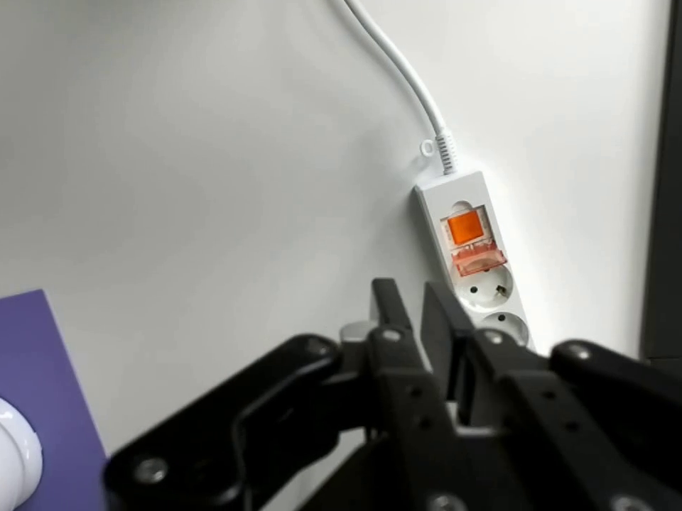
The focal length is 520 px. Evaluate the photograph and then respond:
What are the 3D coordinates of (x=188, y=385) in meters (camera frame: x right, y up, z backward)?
(-0.139, -0.119, -0.469)

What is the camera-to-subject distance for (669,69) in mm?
388

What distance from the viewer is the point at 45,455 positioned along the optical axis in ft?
1.626

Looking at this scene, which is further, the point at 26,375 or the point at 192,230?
the point at 26,375

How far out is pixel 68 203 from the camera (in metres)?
0.435

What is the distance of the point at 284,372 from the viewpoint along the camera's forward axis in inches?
4.31

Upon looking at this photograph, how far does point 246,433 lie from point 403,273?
0.348m

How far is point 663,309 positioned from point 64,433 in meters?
0.542

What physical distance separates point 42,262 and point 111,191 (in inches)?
3.74

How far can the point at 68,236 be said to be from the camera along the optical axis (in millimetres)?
442

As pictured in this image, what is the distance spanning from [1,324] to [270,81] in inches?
13.03

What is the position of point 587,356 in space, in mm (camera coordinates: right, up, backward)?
(56, -23, -120)

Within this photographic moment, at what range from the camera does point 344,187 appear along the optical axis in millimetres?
419

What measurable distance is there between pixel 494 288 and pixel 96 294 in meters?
0.338

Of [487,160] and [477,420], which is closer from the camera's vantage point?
[477,420]

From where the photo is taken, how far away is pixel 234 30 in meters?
0.397

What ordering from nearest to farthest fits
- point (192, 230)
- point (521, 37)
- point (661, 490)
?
point (661, 490) → point (521, 37) → point (192, 230)

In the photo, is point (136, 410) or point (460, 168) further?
point (136, 410)

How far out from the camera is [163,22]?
39.9 centimetres

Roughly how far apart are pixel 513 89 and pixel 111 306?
37.9 cm

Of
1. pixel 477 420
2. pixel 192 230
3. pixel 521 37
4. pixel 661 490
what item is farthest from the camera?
pixel 192 230

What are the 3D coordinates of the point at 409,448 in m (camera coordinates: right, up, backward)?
(0.011, -0.030, -0.082)

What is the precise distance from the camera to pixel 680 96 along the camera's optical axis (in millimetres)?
388
